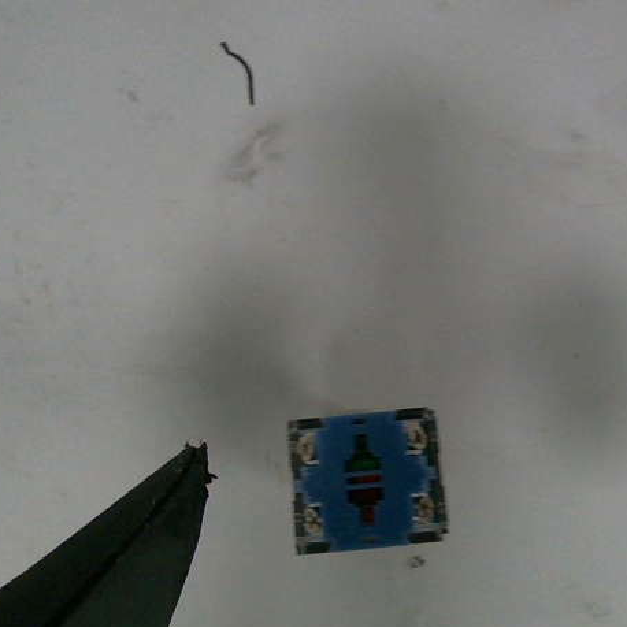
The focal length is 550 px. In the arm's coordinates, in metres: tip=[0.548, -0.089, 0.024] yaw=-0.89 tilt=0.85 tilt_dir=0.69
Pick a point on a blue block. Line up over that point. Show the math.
Blue block: at (366, 468)
Spot straight below the gripper: (412, 463)
Error right in the image ≈ -0.010 m
Error up in the image ≈ -0.001 m
Image right, in the arm's axes = (cos(yaw), sin(yaw)) = (cos(-0.89), sin(-0.89)) = (0.629, -0.777)
Image up, in the arm's axes = (-sin(yaw), cos(yaw)) = (0.777, 0.629)
Move = error right × image right + error up × image up = -0.010 × (0.629, -0.777) + (-0.001) × (0.777, 0.629) = (-0.007, 0.007) m
Goal = tip + move = (0.548, -0.089) + (-0.007, 0.007) = (0.541, -0.082) m
Distance to move = √((-0.007)² + 0.007²) = 0.010 m
Lined up before moving (within 0.02 m)? 0.010 < 0.02, so yes
